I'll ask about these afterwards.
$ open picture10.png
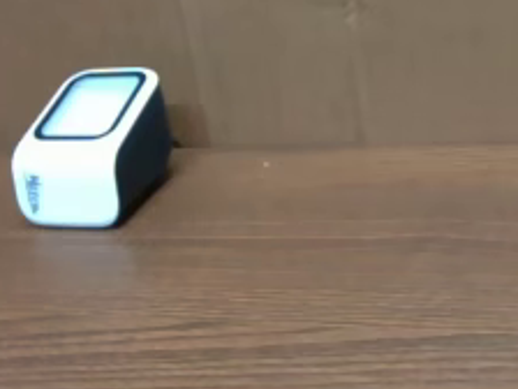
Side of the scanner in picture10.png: left.
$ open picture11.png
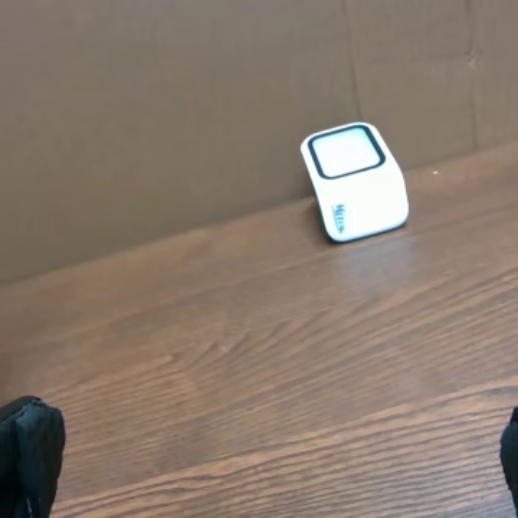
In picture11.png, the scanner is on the right.
